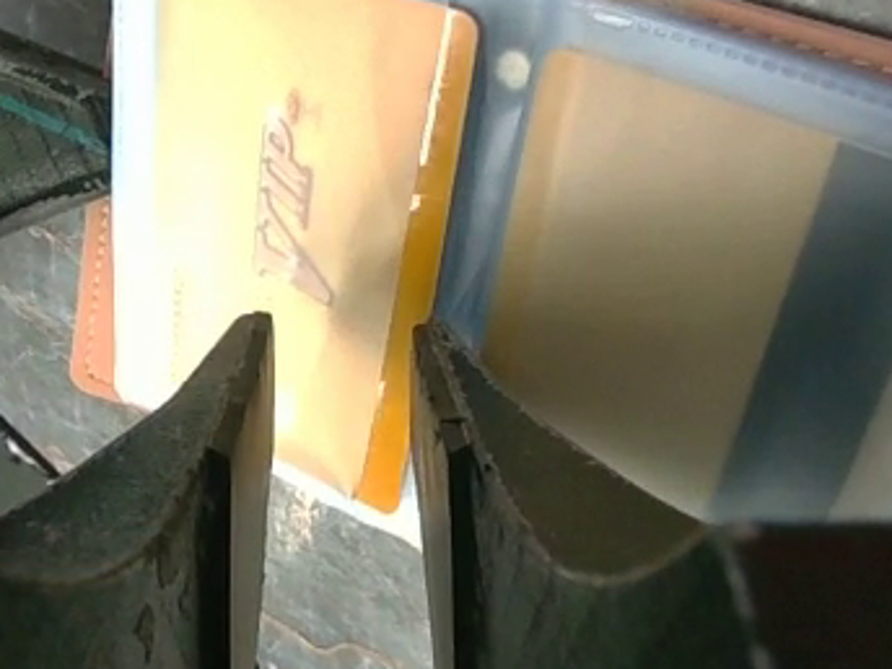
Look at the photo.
Straight-line distance, gripper fingertips to the yellowish card at pixel (309,86)? (Unit: centimetres)

3.7

